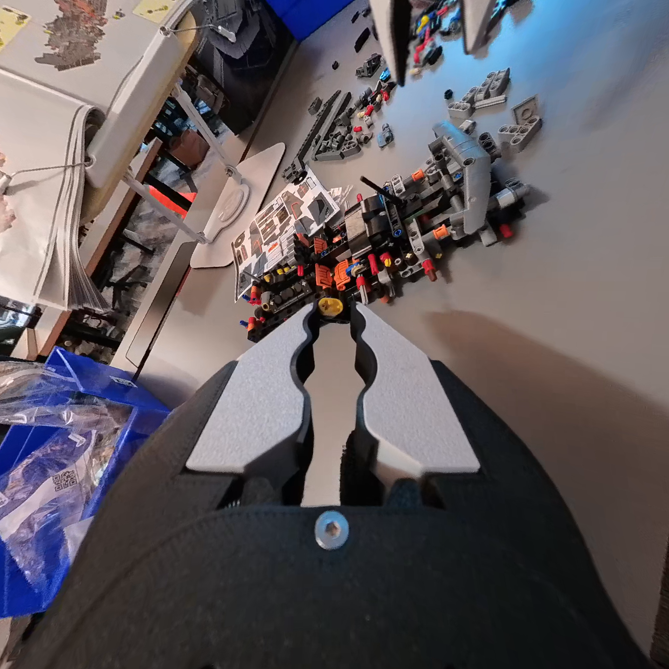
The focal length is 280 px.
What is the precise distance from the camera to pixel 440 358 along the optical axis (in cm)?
18.3

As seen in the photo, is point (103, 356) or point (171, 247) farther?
point (103, 356)

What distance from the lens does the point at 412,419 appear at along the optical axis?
7.4 centimetres

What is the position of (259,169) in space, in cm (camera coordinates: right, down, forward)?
(-12.6, -27.5, 47.2)

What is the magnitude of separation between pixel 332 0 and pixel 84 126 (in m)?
0.503

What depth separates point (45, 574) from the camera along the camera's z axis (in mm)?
292

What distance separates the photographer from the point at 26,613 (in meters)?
0.265

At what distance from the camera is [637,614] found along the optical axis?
0.105 m

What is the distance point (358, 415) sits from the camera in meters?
0.076

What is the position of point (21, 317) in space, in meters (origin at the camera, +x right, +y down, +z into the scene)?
(-3.055, -0.167, 2.746)

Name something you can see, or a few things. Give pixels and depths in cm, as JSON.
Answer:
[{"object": "half-built model", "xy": [380, 246], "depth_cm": 20.4}]

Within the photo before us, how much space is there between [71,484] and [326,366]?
0.284 meters

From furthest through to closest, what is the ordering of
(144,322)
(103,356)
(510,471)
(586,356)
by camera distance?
(103,356)
(144,322)
(586,356)
(510,471)

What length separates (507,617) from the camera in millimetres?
40

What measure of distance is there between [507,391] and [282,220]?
0.323 m

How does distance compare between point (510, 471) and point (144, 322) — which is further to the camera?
point (144, 322)

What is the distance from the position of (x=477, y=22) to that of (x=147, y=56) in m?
0.394

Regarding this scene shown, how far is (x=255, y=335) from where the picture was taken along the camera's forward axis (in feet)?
0.893
